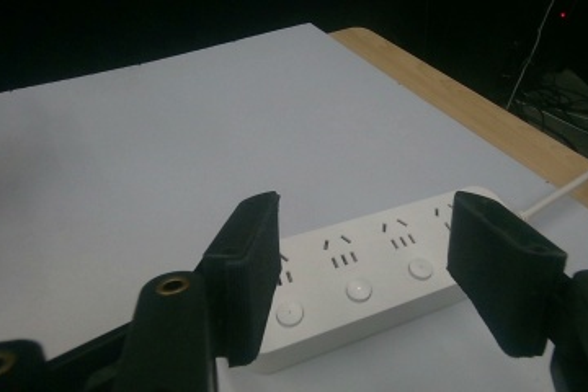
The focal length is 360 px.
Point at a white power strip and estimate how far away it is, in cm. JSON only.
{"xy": [366, 280], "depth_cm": 21.1}
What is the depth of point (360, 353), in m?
0.214
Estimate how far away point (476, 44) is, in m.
1.743
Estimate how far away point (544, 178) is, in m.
0.322
